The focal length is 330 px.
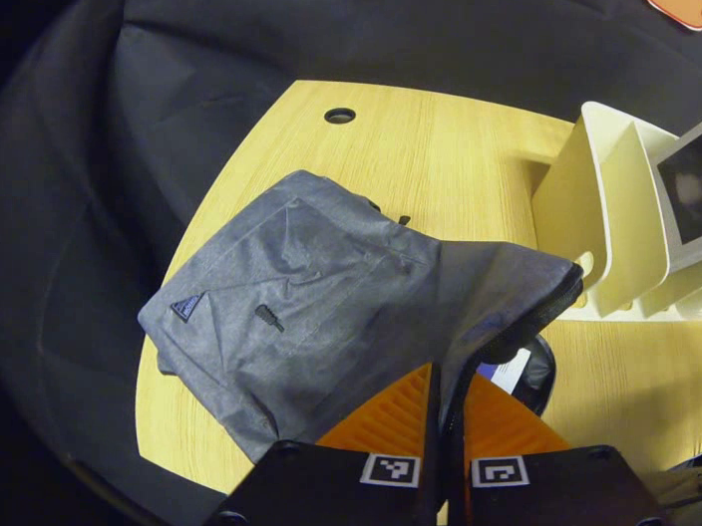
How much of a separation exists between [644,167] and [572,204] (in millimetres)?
54

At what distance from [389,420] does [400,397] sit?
1.5cm

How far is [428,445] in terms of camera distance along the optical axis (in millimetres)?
75

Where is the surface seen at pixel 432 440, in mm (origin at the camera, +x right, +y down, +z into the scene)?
(19, 60, 78)

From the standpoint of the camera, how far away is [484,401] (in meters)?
0.10

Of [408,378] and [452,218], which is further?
[452,218]

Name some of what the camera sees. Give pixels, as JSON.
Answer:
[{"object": "white bookshelf", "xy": [602, 216]}, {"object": "grey schoolbag", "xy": [303, 306]}, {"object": "wooden table", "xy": [422, 156]}]

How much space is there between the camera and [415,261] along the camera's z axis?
16.5 centimetres

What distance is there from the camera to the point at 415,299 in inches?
6.22

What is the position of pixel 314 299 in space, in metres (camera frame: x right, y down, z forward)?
(-0.019, 0.021, 0.164)

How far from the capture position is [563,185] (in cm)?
14.3

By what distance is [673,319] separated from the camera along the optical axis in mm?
150

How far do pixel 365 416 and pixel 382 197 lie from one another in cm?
15.3

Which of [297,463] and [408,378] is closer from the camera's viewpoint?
[297,463]

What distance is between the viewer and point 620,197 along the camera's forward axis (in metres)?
0.13

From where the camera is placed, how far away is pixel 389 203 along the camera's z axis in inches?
7.88

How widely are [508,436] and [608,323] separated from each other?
15.1 centimetres

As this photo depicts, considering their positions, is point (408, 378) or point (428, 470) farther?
point (408, 378)
